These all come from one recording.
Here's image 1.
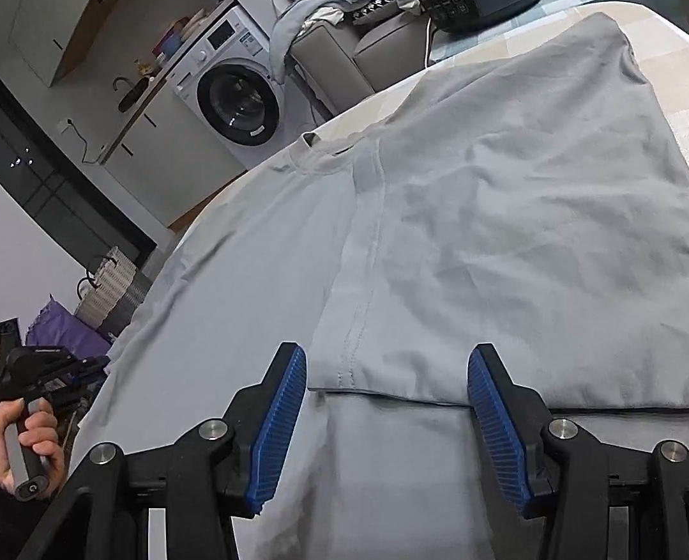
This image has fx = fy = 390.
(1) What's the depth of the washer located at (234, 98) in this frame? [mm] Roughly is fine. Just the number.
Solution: 1906
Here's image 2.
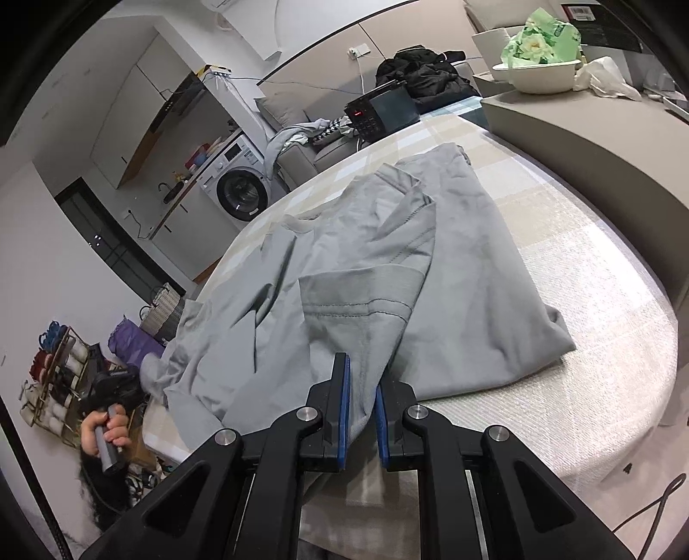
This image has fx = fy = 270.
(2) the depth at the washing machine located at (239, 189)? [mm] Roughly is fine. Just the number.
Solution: 1903
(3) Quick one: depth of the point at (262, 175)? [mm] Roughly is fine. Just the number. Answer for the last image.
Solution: 1755
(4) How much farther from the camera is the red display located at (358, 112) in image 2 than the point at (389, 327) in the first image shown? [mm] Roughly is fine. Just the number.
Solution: 679
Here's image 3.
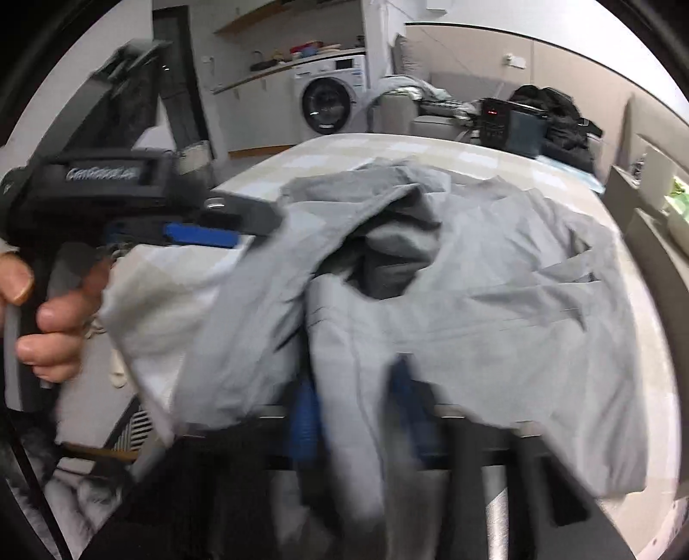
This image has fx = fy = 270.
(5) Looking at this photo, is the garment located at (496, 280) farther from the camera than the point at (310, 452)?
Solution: Yes.
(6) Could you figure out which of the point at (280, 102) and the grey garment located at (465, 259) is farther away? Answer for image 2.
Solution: point at (280, 102)
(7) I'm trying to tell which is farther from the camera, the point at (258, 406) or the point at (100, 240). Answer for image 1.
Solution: point at (100, 240)
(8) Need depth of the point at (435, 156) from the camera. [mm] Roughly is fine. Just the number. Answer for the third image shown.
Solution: 408
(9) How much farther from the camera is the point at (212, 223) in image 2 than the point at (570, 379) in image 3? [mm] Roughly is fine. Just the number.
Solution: 2093
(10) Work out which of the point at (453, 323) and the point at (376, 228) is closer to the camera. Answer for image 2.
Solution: point at (453, 323)
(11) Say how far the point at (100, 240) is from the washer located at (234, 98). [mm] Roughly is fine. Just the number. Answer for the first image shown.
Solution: 1766
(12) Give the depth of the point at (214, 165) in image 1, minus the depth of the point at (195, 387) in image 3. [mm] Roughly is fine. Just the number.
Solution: 2408
